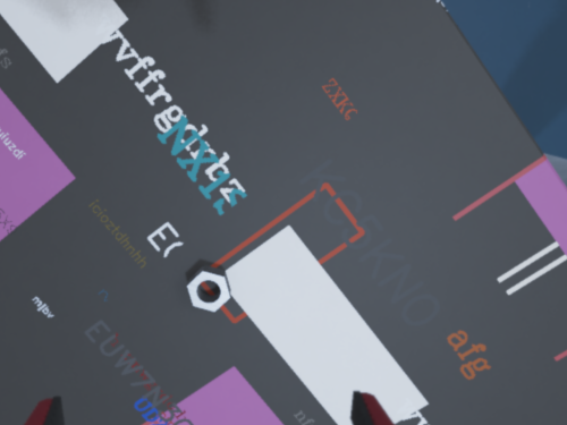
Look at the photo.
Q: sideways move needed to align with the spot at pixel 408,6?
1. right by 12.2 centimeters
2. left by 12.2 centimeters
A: 1
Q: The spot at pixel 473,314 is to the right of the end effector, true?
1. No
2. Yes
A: 2
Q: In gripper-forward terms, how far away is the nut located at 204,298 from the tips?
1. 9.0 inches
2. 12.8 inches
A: 1
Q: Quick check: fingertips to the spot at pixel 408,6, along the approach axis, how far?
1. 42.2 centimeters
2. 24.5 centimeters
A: 2
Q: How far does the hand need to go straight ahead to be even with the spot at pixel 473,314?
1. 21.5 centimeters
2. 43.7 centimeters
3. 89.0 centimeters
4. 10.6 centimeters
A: 1
